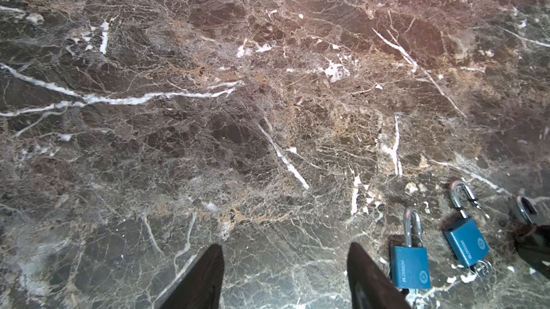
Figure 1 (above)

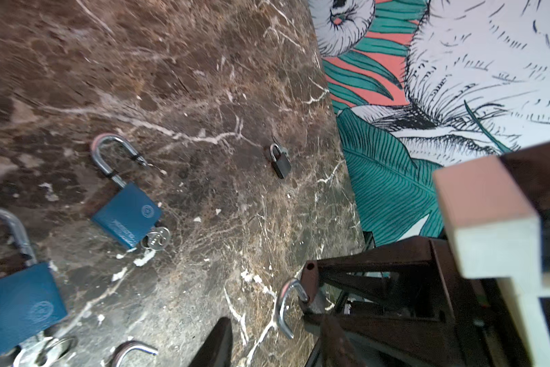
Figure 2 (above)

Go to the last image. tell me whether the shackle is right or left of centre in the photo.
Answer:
Left.
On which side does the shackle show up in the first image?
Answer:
Right.
